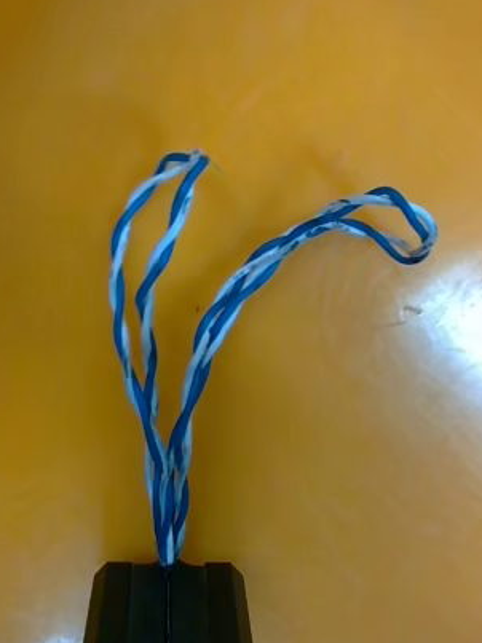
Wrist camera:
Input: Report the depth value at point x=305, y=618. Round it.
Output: It's about 11cm away.
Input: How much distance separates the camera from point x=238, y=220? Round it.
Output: That's 9cm.
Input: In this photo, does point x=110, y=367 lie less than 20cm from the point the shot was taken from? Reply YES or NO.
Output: YES
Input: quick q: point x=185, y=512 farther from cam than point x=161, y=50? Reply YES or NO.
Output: YES
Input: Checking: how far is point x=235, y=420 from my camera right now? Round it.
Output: Looks like 10cm.
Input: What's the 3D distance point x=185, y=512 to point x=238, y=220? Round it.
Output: Roughly 5cm.
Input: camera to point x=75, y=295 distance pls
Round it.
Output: Roughly 9cm.
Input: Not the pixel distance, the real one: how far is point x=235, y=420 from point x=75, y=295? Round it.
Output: Estimated: 3cm.
